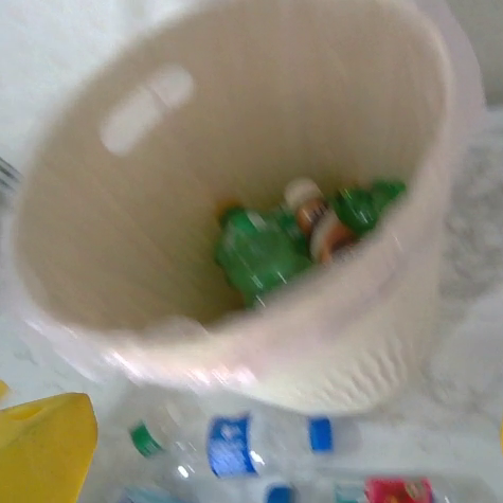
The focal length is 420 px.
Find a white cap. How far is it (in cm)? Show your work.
Location: (302, 190)
Edges: (285, 199), (315, 184)
Apparent size = √((315 - 285)² + (199 - 184)²) = 34 px
Physical size ≈ 3.1 cm
Distance from the camera = focal length × physical size / apparent size = 420 × 3.1 / 34 = 38.3 cm
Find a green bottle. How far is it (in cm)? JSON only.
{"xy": [358, 205], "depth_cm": 36.5}
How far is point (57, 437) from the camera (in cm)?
8.0
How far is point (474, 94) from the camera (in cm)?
19.5
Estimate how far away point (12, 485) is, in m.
0.069
